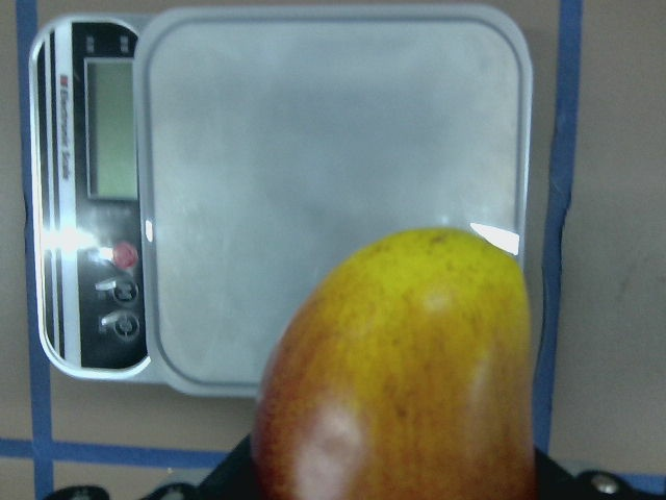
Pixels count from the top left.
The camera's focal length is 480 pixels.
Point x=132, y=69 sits twenty centimetres from the camera.
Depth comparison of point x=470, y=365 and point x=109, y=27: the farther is point x=109, y=27.
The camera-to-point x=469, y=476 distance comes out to ten centimetres.
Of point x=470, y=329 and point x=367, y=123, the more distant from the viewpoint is point x=367, y=123.
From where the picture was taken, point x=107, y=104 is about twenty centimetres away.
